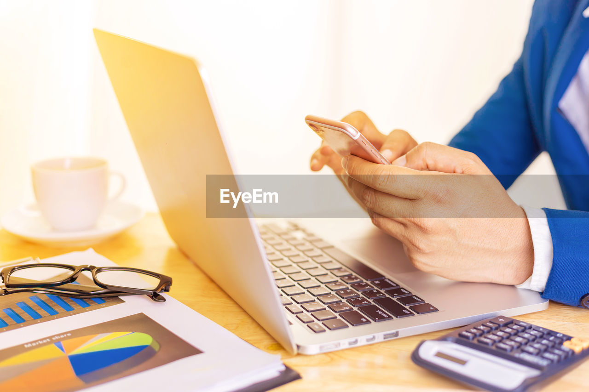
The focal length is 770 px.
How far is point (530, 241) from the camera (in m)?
0.679
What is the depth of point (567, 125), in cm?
85.5
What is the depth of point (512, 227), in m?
0.684
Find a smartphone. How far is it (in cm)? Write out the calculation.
Pixel: (344, 139)
Edges: (305, 117), (390, 163)
Span in the image = √((390 - 305)² + (163 - 117)²) = 97 px
Actual span ≈ 8.2 cm
Distance from the camera = focal length · actual span / span in the image = 770 · 8.2 / 97 = 65.1 cm
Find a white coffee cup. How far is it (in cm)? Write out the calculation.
Pixel: (73, 190)
Edges: (35, 196), (124, 184)
Span in the image = √((124 - 35)² + (196 - 184)²) = 90 px
Actual span ≈ 9.5 cm
Distance from the camera = focal length · actual span / span in the image = 770 · 9.5 / 90 = 81.3 cm
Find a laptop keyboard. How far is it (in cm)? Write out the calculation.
Pixel: (332, 282)
Edges: (267, 252), (436, 310)
Span in the image = √((436 - 267)² + (310 - 252)²) = 179 px
Actual span ≈ 15.5 cm
Distance from the camera = focal length · actual span / span in the image = 770 · 15.5 / 179 = 66.7 cm
